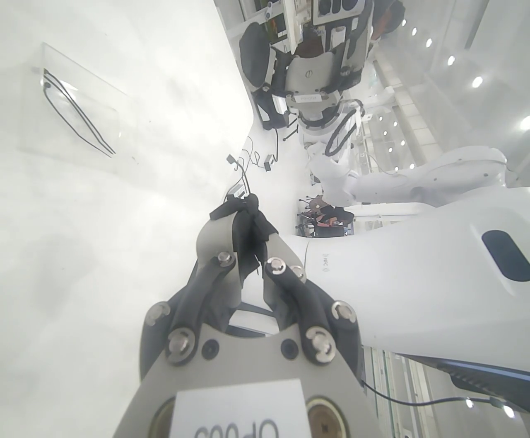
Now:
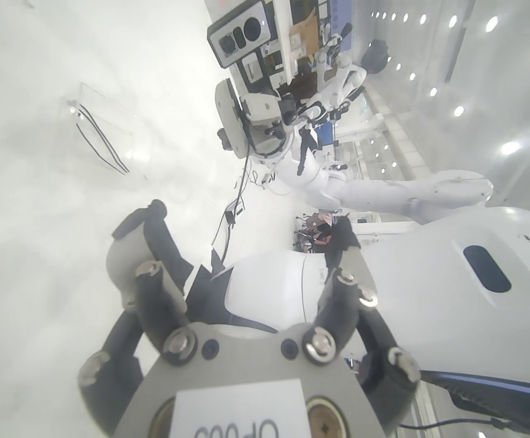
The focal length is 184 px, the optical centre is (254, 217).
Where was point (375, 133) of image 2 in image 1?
[384, 109]
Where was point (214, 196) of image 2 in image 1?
[212, 179]
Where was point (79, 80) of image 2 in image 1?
[45, 43]
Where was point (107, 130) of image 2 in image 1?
[85, 104]
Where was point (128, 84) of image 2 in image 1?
[106, 49]
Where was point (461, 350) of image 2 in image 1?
[472, 339]
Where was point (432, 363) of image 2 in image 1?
[438, 351]
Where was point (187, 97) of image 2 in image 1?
[177, 67]
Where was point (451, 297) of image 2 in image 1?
[464, 285]
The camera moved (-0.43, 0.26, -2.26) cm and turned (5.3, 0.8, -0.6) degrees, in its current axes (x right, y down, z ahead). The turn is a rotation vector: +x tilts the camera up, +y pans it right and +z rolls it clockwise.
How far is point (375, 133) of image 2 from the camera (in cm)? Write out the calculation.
Same point in image 1: (384, 109)
Lens distortion: small
With the camera's turn undone = (384, 109) rotated by (-5.3, -0.8, 0.6) degrees = (375, 133)
Shift in x = 375 − 375 = 0 px, too small to triangulate
Estimated depth ≈ 531.3 cm
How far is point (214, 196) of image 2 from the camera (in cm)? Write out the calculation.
Same point in image 1: (212, 179)
Lens distortion: small
With the camera's turn undone = (212, 179) rotated by (-5.3, -0.8, 0.6) degrees = (210, 196)
Shift in x = 210 − 214 = -4 px, too small to triangulate
Estimated depth ≈ 49.1 cm
